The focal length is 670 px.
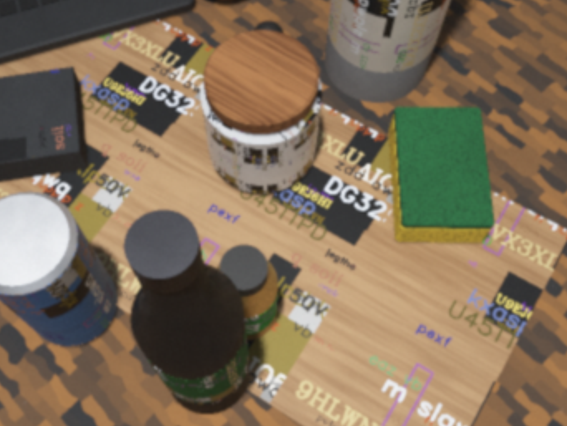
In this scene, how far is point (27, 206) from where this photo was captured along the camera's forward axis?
391 mm

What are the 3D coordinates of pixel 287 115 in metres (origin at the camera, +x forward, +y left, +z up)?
(0.452, -0.002, 0.064)

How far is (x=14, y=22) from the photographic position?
59.2cm

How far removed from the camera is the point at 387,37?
1.656 ft

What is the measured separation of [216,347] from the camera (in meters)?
0.330

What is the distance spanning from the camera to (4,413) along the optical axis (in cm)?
45.4

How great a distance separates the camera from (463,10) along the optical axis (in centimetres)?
62.2

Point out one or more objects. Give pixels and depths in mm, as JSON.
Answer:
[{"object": "sponge", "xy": [440, 174], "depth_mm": 509}, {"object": "bottle", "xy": [252, 287], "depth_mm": 404}]

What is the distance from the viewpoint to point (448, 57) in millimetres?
599

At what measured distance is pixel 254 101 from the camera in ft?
1.496
